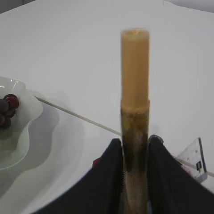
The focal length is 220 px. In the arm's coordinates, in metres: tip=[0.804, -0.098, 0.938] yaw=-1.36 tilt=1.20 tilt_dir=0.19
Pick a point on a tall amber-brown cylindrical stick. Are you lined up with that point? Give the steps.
Tall amber-brown cylindrical stick: pixel (135, 67)
Going straight down, the gripper lands at: (134, 144)
Gap right in the image ≈ -0.001 m
Gap up in the image ≈ 0.007 m
Image right, in the arm's axes = (cos(yaw), sin(yaw)) = (cos(-1.36), sin(-1.36)) = (0.209, -0.978)
Image up, in the arm's axes = (-sin(yaw), cos(yaw)) = (0.978, 0.209)
Move = gap right · image right + gap up · image up = -0.001 · (0.209, -0.978) + 0.007 · (0.978, 0.209) = (0.007, 0.002) m
New position = tip + move = (0.804, -0.098) + (0.007, 0.002) = (0.811, -0.096) m
Distance to move = √(0.007² + 0.002²) = 0.007 m
Lined up (within 0.02 m)? 0.007 < 0.02, so yes
